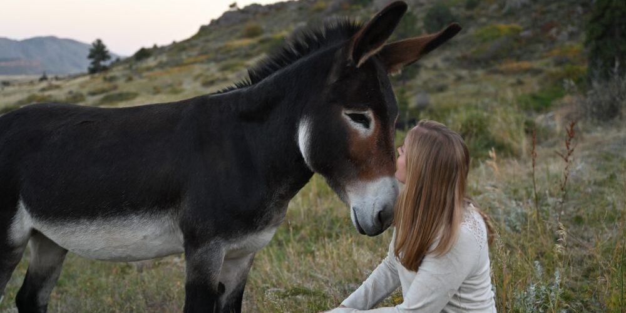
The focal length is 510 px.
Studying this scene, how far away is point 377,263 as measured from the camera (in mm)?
4094

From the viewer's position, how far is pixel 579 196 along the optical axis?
18.6 ft

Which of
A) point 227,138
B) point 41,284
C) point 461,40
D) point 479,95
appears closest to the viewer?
point 227,138

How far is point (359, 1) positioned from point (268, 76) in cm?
5034

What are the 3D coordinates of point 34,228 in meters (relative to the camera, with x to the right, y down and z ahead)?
(-1.60, 0.41, 2.91)

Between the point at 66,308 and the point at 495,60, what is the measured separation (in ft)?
86.3

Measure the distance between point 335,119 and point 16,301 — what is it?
254cm

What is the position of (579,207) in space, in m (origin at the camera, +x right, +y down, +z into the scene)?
(2.78, 0.53, 5.30)

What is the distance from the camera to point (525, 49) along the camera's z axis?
27.4m

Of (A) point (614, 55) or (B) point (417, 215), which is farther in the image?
(A) point (614, 55)

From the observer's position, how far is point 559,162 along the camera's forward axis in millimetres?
7270

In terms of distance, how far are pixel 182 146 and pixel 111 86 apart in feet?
109

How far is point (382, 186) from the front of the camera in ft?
7.49

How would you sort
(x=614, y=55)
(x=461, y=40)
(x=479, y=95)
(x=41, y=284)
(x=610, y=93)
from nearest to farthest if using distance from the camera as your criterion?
(x=41, y=284), (x=610, y=93), (x=614, y=55), (x=479, y=95), (x=461, y=40)

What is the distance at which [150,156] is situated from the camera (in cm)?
266

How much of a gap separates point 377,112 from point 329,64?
14.5 inches

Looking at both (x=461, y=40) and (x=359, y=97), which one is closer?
(x=359, y=97)

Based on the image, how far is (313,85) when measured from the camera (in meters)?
2.52

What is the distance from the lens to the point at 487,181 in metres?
6.87

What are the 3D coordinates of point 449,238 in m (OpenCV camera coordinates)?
(0.55, 0.33, 2.06)

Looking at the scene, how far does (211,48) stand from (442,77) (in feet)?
105

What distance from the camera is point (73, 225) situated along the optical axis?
2.75 m

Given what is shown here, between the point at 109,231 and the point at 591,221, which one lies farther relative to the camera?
the point at 591,221
